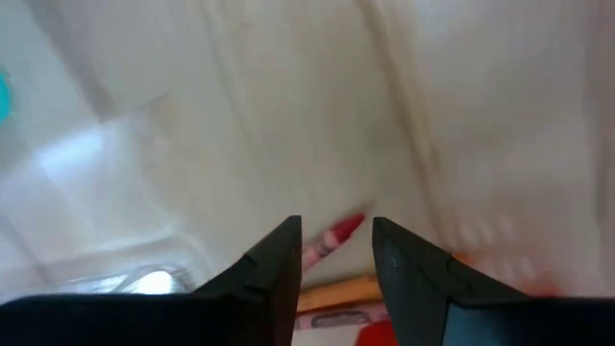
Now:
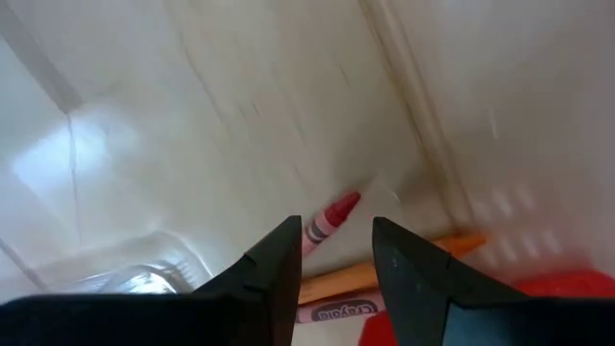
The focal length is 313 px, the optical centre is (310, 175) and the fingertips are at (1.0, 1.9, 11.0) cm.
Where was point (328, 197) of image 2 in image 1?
[334, 217]
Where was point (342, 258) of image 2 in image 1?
[342, 271]
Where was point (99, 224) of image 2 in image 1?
[117, 224]
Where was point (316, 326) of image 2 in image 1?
[314, 333]
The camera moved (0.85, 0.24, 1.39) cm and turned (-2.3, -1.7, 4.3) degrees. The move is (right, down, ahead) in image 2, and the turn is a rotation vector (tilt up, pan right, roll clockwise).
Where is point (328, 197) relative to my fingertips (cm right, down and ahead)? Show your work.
Match in image 1: (334, 217)
Lens distortion: small
With the camera's turn undone = (334, 217) rotated by (2.3, 1.7, -4.3) degrees = (346, 202)
Shift in x = 346 − 328 = 18 px
Pixels from centre = 346 − 310 = 36 px
Depth = (focal length × move right − pixels from centre × move ahead) ÷ shift = (313 × 0.85 − 36 × 1.39) ÷ 18 = (266.05 − 50.04) ÷ 18 = 216.01 ÷ 18 = 12.0 cm
Right of the camera = (x − centre x) × depth ÷ focal length = (328 − 310) × 12.0 ÷ 313 = 0.7 cm
Down from the camera = (y − centre y) × depth ÷ focal length = (197 − 175) × 12.0 ÷ 313 = 0.8 cm
From the fingertips = (right, down, depth) − fingertips = (0.7, 0.8, 12.0) − (1.0, 1.9, 11.0) = (-0.3, -1.1, 1.0) cm
Between the fingers? maybe
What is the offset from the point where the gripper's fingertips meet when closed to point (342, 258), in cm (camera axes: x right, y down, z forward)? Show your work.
Match in image 1: (342, 271)
Lens distortion: small
With the camera's turn undone = (342, 271) rotated by (2.3, 1.7, -4.3) degrees = (358, 255)
Shift in x = 358 − 342 = 16 px
Pixels from centre = 358 − 310 = 48 px
Depth = (focal length × move right − pixels from centre × move ahead) ÷ shift = (313 × 0.85 − 48 × 1.39) ÷ 16 = (266.05 − 66.72) ÷ 16 = 199.33 ÷ 16 = 12.5 cm
Right of the camera = (x − centre x) × depth ÷ focal length = (342 − 310) × 12.5 ÷ 313 = 1.3 cm
Down from the camera = (y − centre y) × depth ÷ focal length = (258 − 175) × 12.5 ÷ 313 = 3.3 cm
From the fingertips = (right, down, depth) − fingertips = (1.3, 3.3, 12.5) − (1.0, 1.9, 11.0) = (0.3, 1.4, 1.5) cm
Between the fingers? maybe
